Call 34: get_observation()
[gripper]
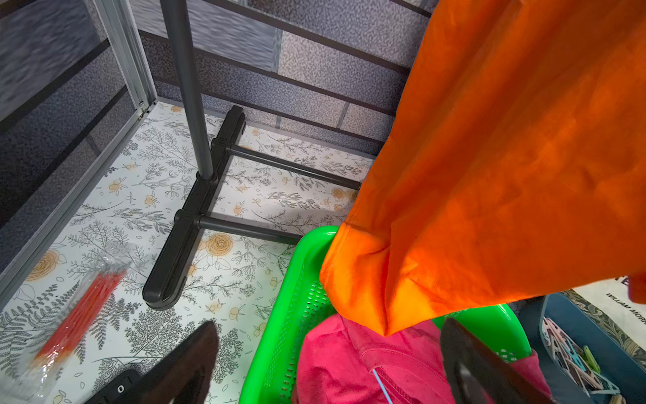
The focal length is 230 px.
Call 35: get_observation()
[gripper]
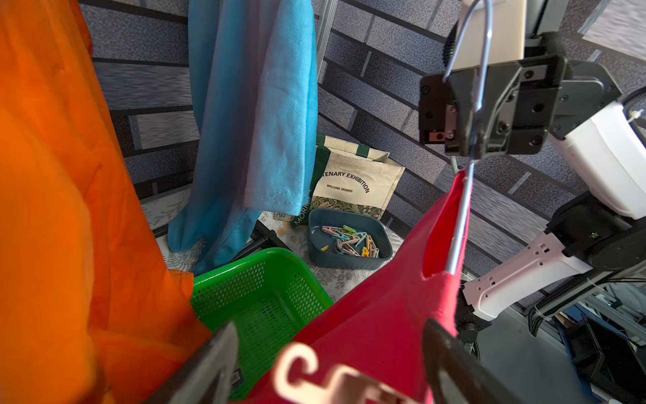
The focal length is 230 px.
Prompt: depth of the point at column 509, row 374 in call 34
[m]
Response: 0.065 metres

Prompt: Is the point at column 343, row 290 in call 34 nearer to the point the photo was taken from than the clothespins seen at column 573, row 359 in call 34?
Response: Yes

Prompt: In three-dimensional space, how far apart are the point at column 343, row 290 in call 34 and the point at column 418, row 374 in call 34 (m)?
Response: 0.145 metres

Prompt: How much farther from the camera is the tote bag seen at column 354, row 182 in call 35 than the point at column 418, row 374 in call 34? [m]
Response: 0.337 metres

